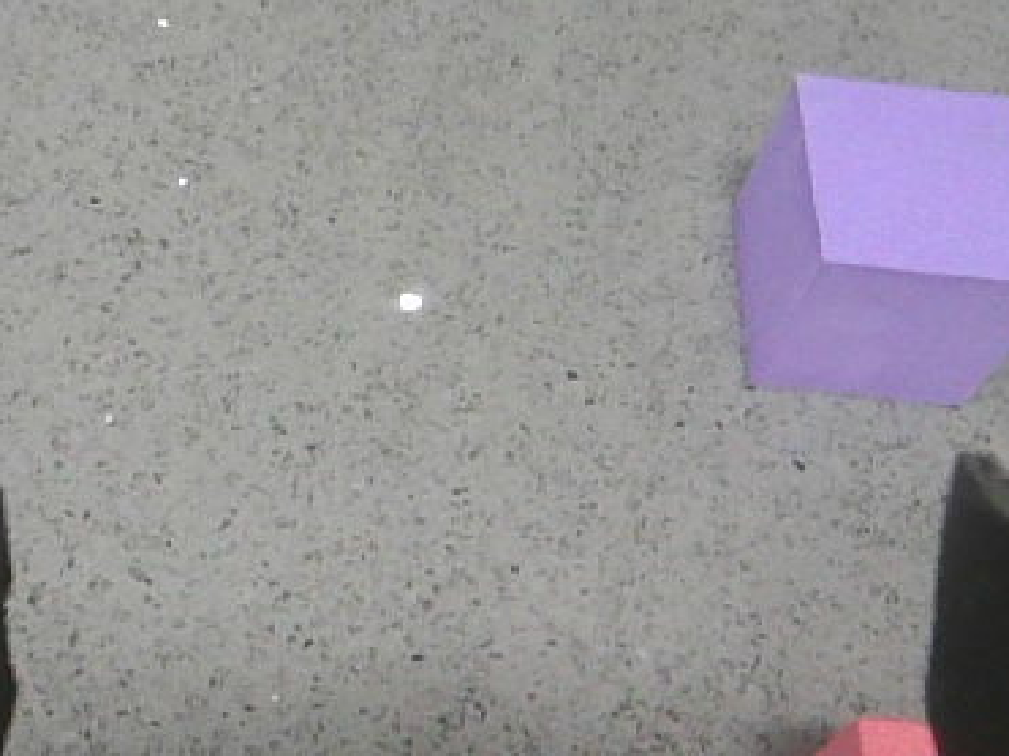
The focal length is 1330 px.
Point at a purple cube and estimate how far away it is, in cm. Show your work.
Location: (893, 224)
Edge pixels: (885, 395), (916, 89)
Size in pixels = √((916 − 885)² + (395 − 89)²) = 308 px
Physical size ≈ 8.2 cm
Distance = focal length × physical size ÷ size in pixels = 1330 × 8.2 ÷ 308 = 35.4 cm
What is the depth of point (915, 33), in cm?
45.6
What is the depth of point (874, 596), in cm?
33.3
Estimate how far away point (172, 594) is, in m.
0.311
